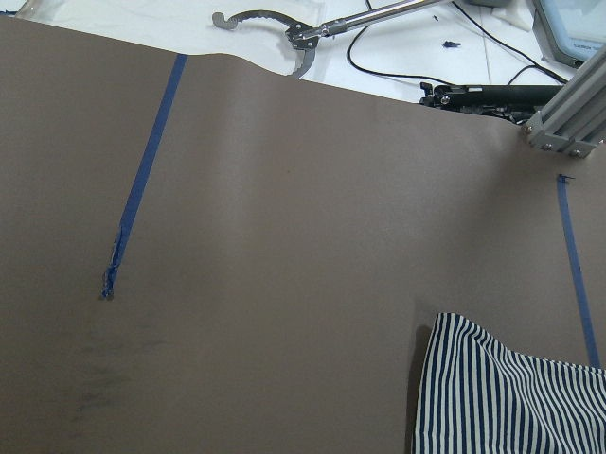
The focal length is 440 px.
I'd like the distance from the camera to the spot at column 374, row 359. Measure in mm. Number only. 335
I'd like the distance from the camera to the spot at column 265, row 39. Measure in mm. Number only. 612
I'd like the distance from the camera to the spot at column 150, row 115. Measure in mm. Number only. 397
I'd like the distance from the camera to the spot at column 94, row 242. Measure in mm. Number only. 336
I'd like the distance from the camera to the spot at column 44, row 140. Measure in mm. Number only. 368
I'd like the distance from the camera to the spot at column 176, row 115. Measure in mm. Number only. 402
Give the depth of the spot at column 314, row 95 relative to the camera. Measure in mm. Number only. 444
